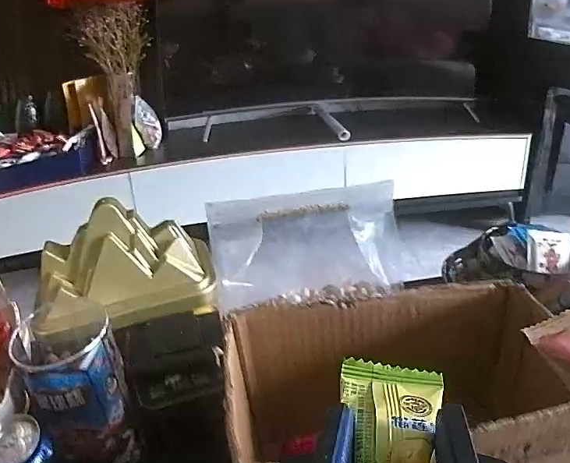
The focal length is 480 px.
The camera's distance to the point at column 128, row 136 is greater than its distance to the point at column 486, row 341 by 1039 millimeters.
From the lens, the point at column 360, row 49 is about 1591 millimeters away.
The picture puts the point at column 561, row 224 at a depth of 1685 millimeters.
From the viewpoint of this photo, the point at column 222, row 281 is 518 millimeters away.
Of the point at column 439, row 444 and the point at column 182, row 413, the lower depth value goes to the point at column 439, row 444.
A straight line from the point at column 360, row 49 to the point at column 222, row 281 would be 1316 millimeters long.
